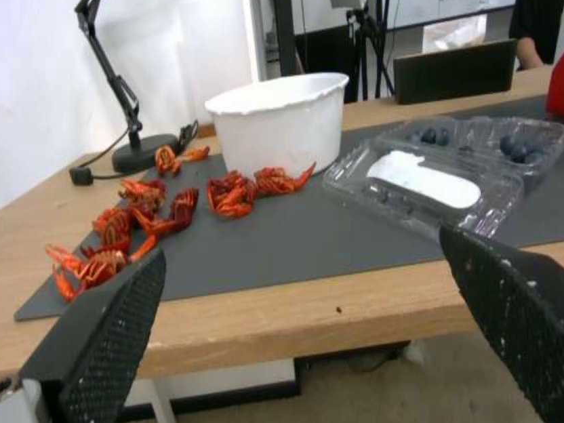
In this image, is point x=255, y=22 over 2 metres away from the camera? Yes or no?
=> No
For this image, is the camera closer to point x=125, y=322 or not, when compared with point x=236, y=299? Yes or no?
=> Yes
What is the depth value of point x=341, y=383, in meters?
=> 1.221
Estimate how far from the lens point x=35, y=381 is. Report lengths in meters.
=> 0.064
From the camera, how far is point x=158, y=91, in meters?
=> 0.833
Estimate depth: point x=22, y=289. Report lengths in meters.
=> 0.361
